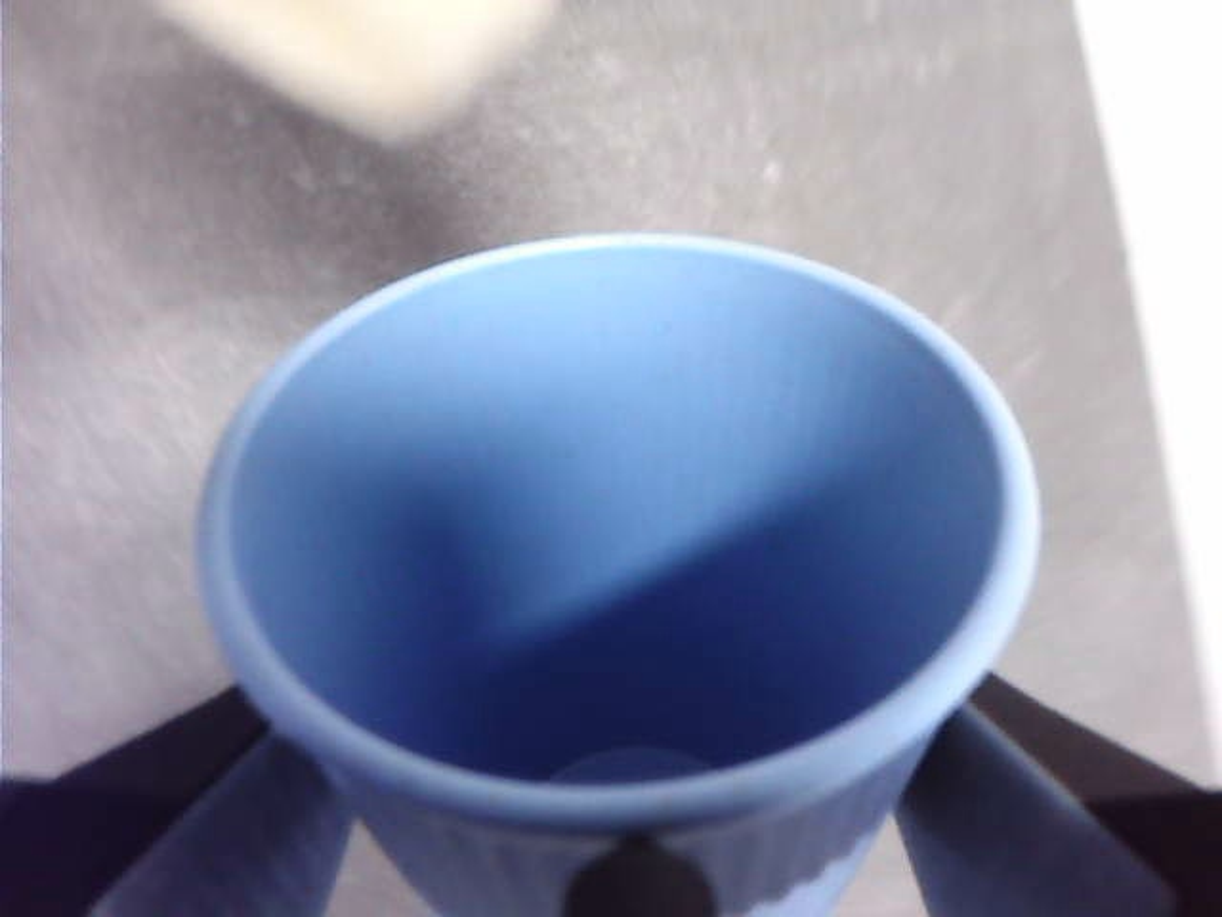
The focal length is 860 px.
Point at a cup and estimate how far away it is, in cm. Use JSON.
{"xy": [611, 537], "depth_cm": 13.4}
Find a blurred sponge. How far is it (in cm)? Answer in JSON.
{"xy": [365, 46], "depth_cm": 22.6}
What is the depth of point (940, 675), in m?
0.07
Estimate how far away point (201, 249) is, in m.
0.20
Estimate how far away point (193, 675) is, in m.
0.19
